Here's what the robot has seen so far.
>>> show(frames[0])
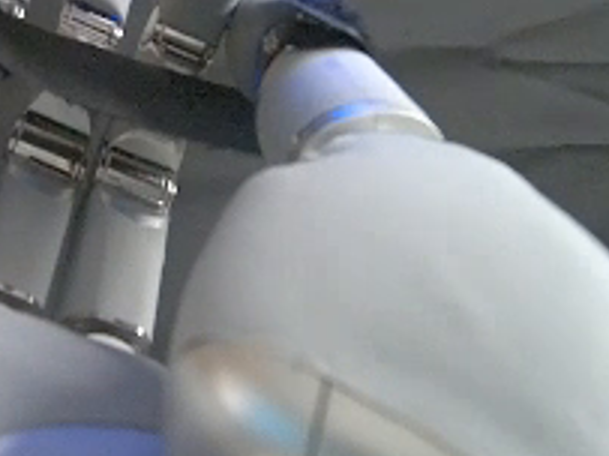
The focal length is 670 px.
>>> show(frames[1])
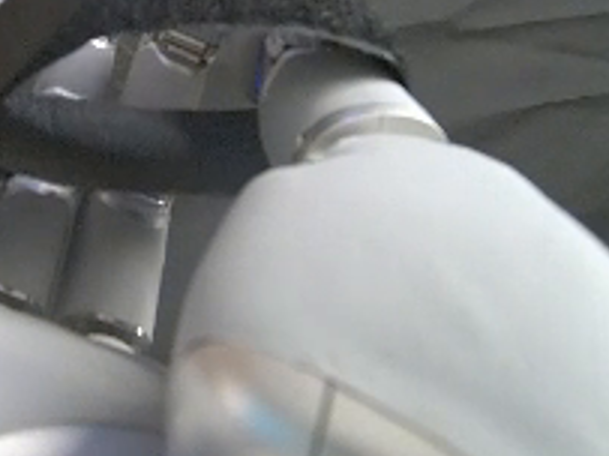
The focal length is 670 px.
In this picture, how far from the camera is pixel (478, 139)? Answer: 63.4 cm
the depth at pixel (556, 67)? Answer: 66.6 cm
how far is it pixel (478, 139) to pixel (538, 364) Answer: 58.6 cm
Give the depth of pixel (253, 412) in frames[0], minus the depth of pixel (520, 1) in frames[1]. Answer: -60.1 cm
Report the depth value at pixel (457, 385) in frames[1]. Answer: 6.3 cm
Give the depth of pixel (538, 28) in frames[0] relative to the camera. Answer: 66.0 cm
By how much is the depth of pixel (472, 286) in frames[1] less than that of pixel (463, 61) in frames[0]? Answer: 56.2 cm
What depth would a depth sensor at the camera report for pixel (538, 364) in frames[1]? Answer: 6.5 cm
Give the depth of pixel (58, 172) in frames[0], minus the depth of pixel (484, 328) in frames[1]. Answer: 5.5 cm
